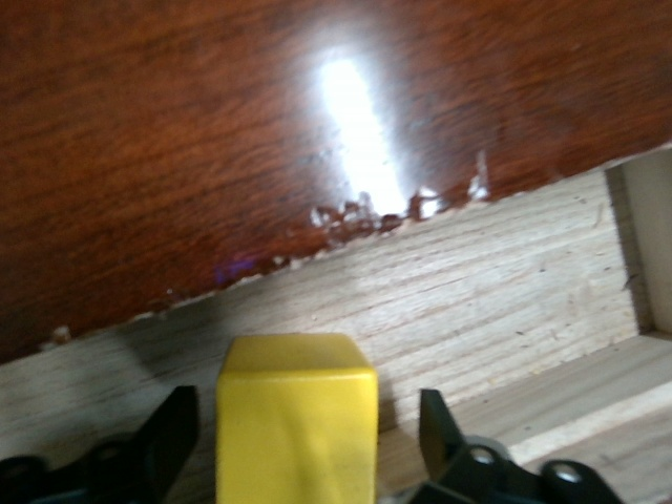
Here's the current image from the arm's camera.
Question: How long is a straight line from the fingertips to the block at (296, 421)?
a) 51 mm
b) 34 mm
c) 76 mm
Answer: a

